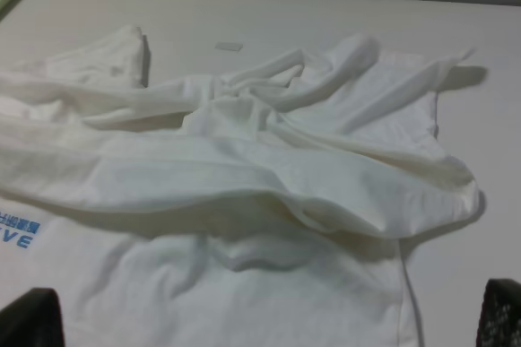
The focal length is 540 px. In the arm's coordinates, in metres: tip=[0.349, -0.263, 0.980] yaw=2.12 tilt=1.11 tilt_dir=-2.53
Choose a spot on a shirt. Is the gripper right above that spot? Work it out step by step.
Shirt: at (258, 329)
Spot straight below the gripper: below the image
Gap right in the image ≈ -0.030 m
Gap up in the image ≈ 0.122 m
Image right, in the arm's axes = (cos(yaw), sin(yaw)) = (cos(2.12), sin(2.12)) = (-0.522, 0.853)
Image up, in the arm's axes = (-sin(yaw), cos(yaw)) = (-0.853, -0.522)
Move = gap right · image right + gap up · image up = -0.030 · (-0.522, 0.853) + 0.122 · (-0.853, -0.522) = (-0.088, -0.089) m
Goal = tip + move = (0.349, -0.263) + (-0.088, -0.089) = (0.261, -0.352) m
Length of the move = √((-0.088)² + (-0.089)²) = 0.125 m
Lined up (within 0.02 m)? 0.125 ≥ 0.02, so no
